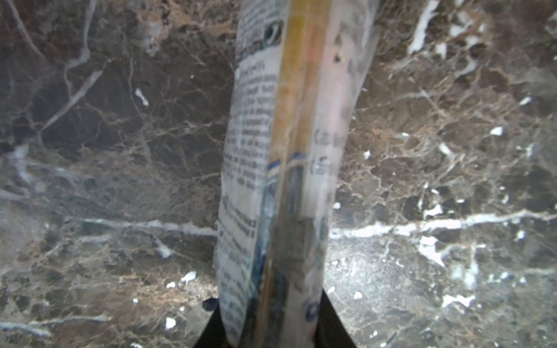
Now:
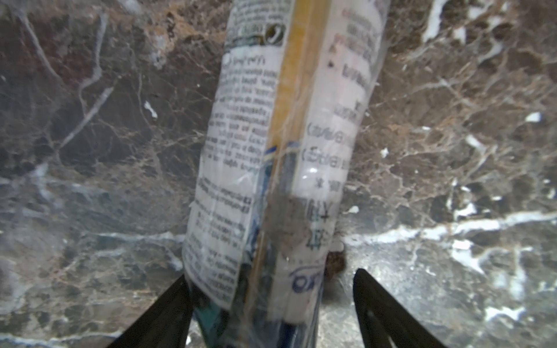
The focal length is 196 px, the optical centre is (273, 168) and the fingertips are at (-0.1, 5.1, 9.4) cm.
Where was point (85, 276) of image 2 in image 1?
[68, 261]
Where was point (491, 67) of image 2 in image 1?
[465, 83]
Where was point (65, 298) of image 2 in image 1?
[46, 283]
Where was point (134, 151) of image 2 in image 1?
[123, 138]
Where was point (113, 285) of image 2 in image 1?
[98, 271]
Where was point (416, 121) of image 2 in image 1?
[397, 127]
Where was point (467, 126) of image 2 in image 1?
[441, 134]
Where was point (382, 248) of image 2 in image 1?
[359, 241]
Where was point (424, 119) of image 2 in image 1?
[404, 126]
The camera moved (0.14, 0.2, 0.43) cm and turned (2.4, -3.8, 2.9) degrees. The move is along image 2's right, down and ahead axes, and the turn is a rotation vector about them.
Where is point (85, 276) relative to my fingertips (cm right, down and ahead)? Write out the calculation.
Same point in image 1: (68, 261)
Lens distortion: small
With the camera's turn undone = (68, 261) rotated by (-2.4, 3.8, -2.9) degrees = (94, 275)
Shift in x = 94 - 85 = 9 px, too small to triangulate
Depth by eye ~ 11.2 cm
Right of the camera ~ -10.7 cm
Down from the camera ~ 5.8 cm
Offset = (right, down, depth) - fingertips = (-10.7, 5.8, 11.2) - (-0.1, 5.1, 9.4) = (-10.6, 0.7, 1.8) cm
Is that point where the fingertips would close? no
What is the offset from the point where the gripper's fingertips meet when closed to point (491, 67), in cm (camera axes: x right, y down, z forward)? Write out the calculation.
Same point in image 1: (465, 83)
Lens distortion: small, but non-square pixels can throw off triangulation
Depth by eye ~ 9.4 cm
Right of the camera ~ 10.5 cm
Down from the camera ~ -4.5 cm
Offset = (right, down, depth) - fingertips = (10.5, -4.5, 9.4) - (-0.1, 5.1, 9.4) = (10.6, -9.6, 0.0) cm
Is that point where the fingertips would close? no
